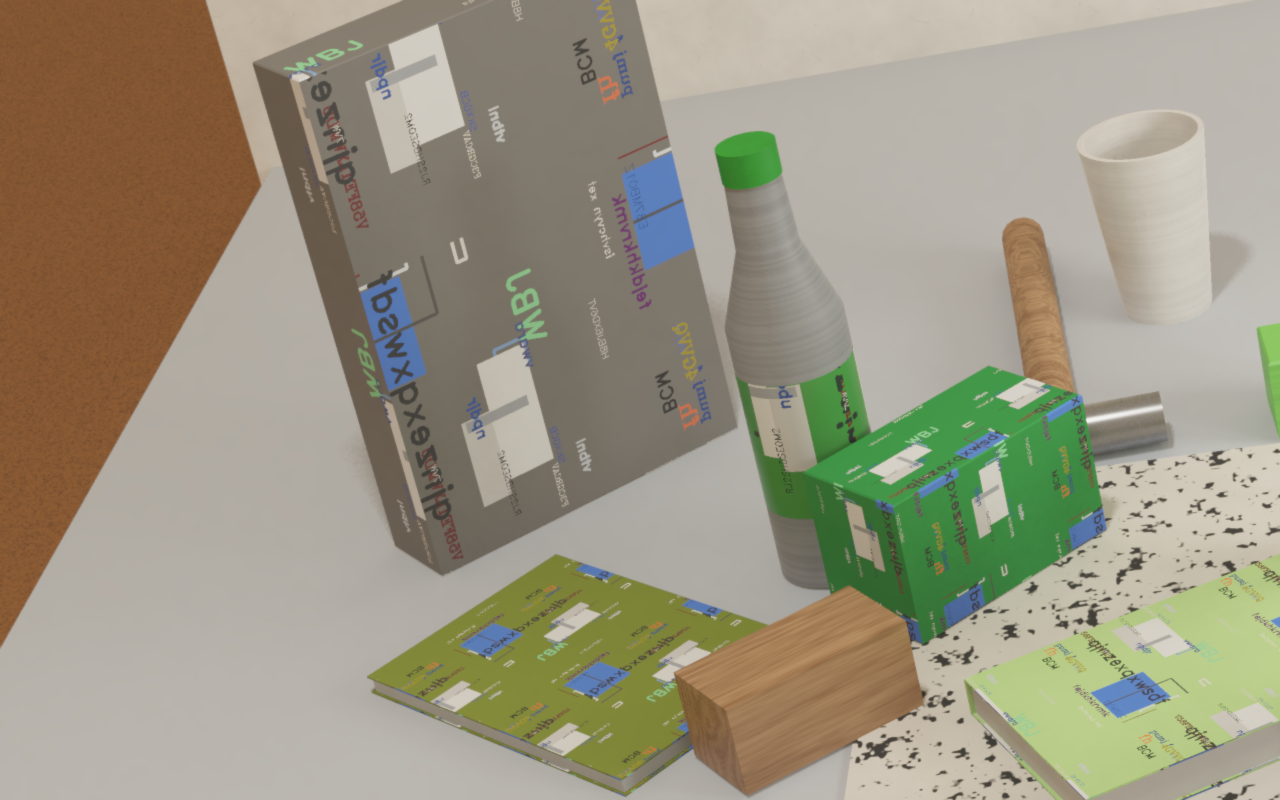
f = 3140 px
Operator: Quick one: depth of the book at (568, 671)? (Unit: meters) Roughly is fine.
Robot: 1.5
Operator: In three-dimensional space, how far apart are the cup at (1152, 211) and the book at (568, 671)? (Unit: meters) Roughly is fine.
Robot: 0.4
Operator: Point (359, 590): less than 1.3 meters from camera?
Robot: nope
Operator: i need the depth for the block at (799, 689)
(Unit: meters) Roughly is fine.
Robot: 1.4
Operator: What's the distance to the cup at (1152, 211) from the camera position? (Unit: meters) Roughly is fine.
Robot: 1.7
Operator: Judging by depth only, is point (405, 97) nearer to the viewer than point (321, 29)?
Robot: yep
